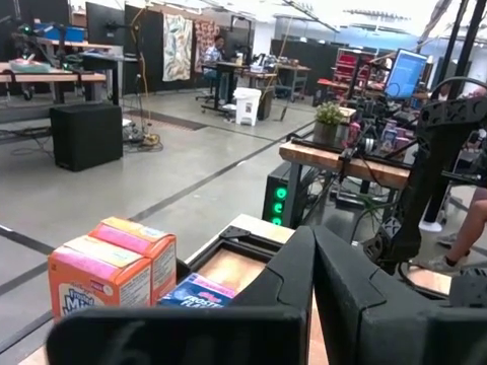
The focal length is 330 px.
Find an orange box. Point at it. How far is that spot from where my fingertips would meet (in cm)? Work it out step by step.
Where the fingertips would meet: pixel (315, 242), depth ≈ 11.0 cm
Orange box: pixel (98, 273), depth ≈ 26.3 cm
Forward = object depth - fingertip depth = 26.3 - 11.0 = 15.3 cm
Right of the fingertips ≈ -16.0 cm
Down from the fingertips ≈ 5.2 cm
Total distance = sqrt(forward^2 + right^2 + down^2) = sqrt(15.3^2 + (-16.0)^2 + 5.2^2) = 22.7 cm
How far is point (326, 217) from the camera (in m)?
2.792
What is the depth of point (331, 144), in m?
2.051
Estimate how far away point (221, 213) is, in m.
2.729
